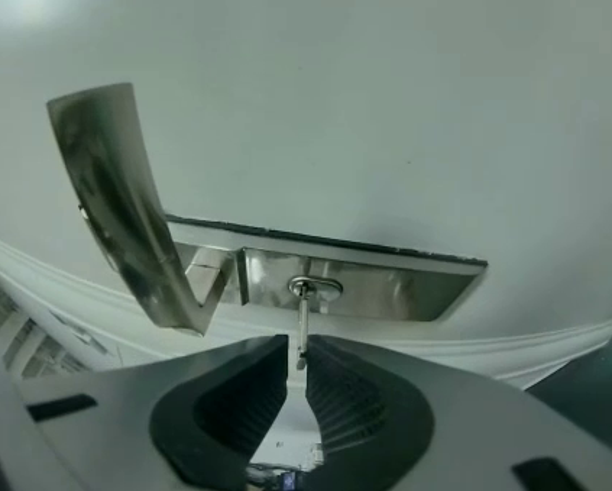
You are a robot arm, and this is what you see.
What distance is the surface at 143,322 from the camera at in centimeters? ~23.8cm.
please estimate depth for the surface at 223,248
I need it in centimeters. ~13.0cm.
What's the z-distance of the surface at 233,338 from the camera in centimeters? ~23.4cm.
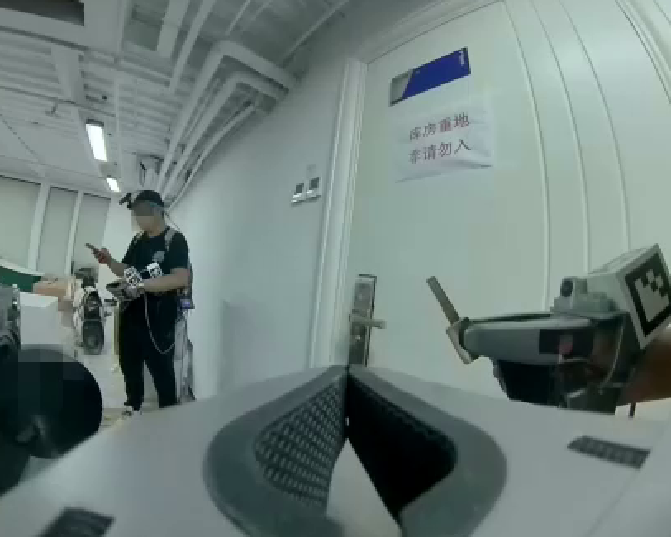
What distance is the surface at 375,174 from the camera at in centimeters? ~77.4cm.
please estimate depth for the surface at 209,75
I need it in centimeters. ~118.0cm.
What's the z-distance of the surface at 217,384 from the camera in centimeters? ~169.4cm.
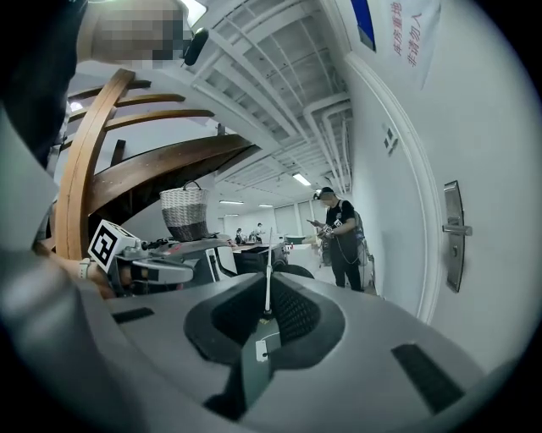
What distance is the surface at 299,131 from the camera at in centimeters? ~157.8cm.
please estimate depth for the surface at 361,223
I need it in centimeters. ~142.0cm.
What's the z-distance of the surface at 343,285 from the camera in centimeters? ~152.4cm.
